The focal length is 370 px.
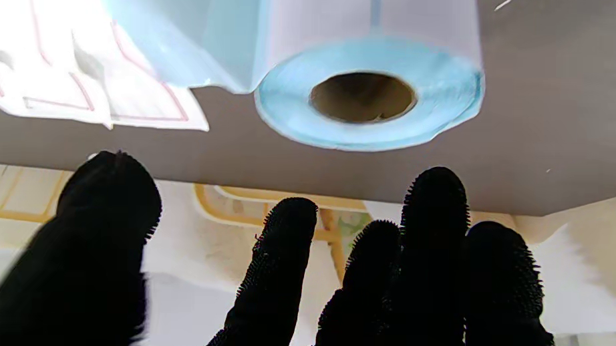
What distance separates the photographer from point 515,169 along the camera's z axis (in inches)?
14.84

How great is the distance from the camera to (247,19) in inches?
6.24

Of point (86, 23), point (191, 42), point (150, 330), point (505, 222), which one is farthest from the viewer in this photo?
point (505, 222)

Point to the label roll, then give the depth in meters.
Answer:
(370,49), 0.113 meters

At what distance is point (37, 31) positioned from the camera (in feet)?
0.659

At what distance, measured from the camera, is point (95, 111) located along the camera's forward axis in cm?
29.6

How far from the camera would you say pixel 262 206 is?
496 millimetres

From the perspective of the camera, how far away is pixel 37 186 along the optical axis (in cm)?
44.4

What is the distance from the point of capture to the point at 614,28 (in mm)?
175

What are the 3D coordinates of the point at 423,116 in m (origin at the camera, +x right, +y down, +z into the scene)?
(0.049, -0.024, 0.154)

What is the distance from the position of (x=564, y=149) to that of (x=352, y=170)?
19.9cm

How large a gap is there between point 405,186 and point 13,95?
0.398 metres

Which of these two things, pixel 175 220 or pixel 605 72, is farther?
pixel 175 220

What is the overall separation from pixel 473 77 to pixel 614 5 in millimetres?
98

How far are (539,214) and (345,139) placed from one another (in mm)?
511

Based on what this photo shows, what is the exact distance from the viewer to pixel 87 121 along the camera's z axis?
1.040 ft

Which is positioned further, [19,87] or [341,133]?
[19,87]

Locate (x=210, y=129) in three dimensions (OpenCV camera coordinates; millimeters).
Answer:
(-85, -38, 322)
